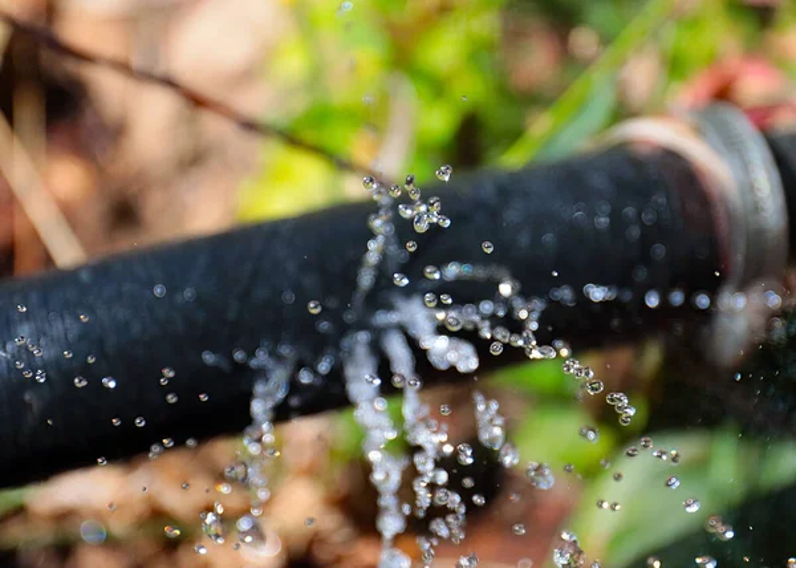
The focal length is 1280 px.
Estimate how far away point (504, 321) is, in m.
0.165
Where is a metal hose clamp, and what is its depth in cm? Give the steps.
Position in the image: (746, 228)
Opposite edges: (738, 109), (743, 351)
Apparent size = sqrt((743 - 738)^2 + (351 - 109)^2) = 242 px
True size: about 3.3 cm
Distance from the camera = focal length * true size / apparent size = 1280 * 3.3 / 242 = 17.5 cm
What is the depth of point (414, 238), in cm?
16.6
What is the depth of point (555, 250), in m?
0.168
